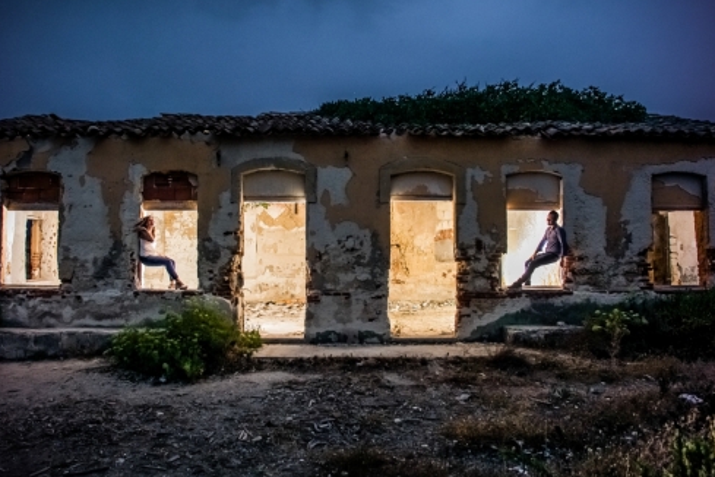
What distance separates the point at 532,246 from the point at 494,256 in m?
5.01

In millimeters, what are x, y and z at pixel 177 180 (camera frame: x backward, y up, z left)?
(-10563, 1140, 3530)

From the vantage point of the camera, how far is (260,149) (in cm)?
1046

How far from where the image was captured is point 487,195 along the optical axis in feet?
34.5

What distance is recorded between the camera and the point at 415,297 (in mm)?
16908

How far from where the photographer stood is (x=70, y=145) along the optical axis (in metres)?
10.4

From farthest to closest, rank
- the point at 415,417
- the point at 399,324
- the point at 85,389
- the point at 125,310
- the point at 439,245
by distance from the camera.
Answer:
1. the point at 439,245
2. the point at 399,324
3. the point at 125,310
4. the point at 85,389
5. the point at 415,417

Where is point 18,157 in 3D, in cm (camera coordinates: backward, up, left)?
(-1036, 157, 655)

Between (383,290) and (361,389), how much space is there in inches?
112

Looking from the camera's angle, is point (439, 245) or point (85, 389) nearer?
point (85, 389)

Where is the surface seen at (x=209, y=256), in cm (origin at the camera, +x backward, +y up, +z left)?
(-1034, -34, 282)

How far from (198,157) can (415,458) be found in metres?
7.40

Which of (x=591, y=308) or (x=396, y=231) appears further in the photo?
(x=396, y=231)

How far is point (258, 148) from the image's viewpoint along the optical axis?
34.3ft

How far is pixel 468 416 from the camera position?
641cm

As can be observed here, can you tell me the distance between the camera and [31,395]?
7.55 metres

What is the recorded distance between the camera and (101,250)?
10332mm

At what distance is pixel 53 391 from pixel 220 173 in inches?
184

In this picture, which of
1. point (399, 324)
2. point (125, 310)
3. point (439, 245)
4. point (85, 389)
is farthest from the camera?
point (439, 245)

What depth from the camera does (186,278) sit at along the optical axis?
57.0 feet

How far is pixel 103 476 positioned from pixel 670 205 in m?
10.6

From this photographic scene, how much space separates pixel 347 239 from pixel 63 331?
214 inches

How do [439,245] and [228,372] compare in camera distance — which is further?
[439,245]
